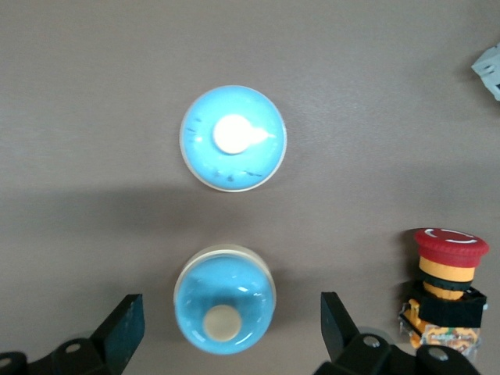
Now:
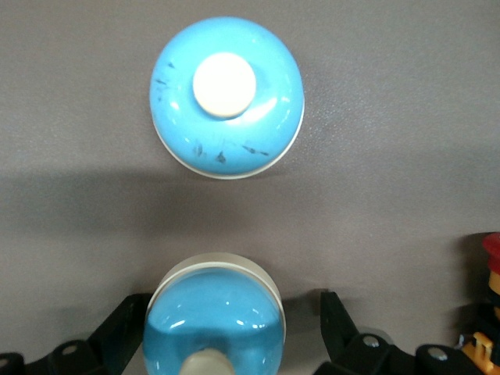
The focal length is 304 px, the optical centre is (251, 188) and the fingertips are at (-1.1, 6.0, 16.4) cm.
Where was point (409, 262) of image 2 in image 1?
[364, 250]
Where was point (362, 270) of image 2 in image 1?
[330, 256]
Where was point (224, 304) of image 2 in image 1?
[232, 277]
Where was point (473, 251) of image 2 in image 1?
[410, 242]
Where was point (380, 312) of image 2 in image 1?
[344, 287]
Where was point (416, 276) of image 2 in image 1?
[370, 261]
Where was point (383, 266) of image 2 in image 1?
[345, 254]
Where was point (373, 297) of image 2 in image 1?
[339, 276]
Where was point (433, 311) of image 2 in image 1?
[383, 286]
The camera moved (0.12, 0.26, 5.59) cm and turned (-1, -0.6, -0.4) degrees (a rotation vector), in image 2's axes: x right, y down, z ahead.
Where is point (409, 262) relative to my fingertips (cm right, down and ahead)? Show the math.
In image 1: (364, 250)
Lens distortion: small
Corrected for the turn = (364, 250) rotated by (1, 0.6, 0.4) degrees = (367, 246)
Parallax in x = 367 - 409 = -42 px
Pixels from centre = 367 - 251 = 116 px
Depth = (focal length * move right - pixels from centre * move ahead) / parallax = (304 * 0.12 - 116 * 5.59) / (-42) = (36.48 - 648.44) / (-42) = -611.96 / (-42) = 14.6 cm
Right of the camera = (x - centre x) * depth / focal length = (409 - 251) * 14.6 / 304 = 7.6 cm
Down from the camera = (y - centre y) * depth / focal length = (262 - 188) * 14.6 / 304 = 3.6 cm
Offset = (right, down, depth) - fingertips = (7.6, 3.6, 14.6) - (-1.1, 6.0, 16.4) = (8.7, -2.4, -1.8) cm
Between the fingers? no
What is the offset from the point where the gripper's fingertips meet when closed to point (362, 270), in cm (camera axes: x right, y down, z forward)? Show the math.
In image 1: (330, 256)
Lens distortion: small
Corrected for the turn = (330, 256) rotated by (1, 0.6, 0.4) degrees = (333, 251)
Parallax in x = 333 - 362 = -29 px
Pixels from centre = 333 - 251 = 82 px
Depth = (focal length * move right - pixels from centre * move ahead) / parallax = (304 * 0.12 - 82 * 5.59) / (-29) = (36.48 - 458.38) / (-29) = -421.9 / (-29) = 14.5 cm
Right of the camera = (x - centre x) * depth / focal length = (362 - 251) * 14.5 / 304 = 5.3 cm
Down from the camera = (y - centre y) * depth / focal length = (270 - 188) * 14.5 / 304 = 3.9 cm
Offset = (right, down, depth) - fingertips = (5.3, 3.9, 14.5) - (-1.1, 6.0, 16.4) = (6.4, -2.1, -1.9) cm
Between the fingers? no
